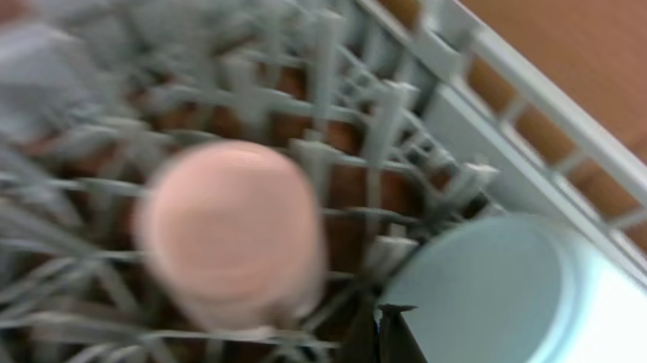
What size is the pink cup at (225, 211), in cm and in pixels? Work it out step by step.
Actual size ~ 7.3 cm
Edge pixels: (215, 142), (242, 330)
Size in the image = sqrt((242 - 215)**2 + (330 - 142)**2) = 190 px
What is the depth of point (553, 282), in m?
0.155
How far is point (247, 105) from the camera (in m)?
0.252
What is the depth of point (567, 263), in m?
0.158
